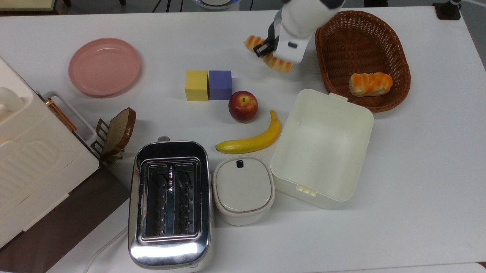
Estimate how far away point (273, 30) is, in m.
0.772
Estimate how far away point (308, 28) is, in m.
0.675
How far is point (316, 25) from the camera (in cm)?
66.1
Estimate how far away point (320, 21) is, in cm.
64.5
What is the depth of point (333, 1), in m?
0.605
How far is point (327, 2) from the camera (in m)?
0.602
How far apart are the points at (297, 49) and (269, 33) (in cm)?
9.8
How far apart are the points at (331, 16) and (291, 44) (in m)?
0.116
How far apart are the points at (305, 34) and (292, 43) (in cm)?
3.3
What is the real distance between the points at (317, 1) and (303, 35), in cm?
11.5
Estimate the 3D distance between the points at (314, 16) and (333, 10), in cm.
3.4
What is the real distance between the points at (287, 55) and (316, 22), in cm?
10.2
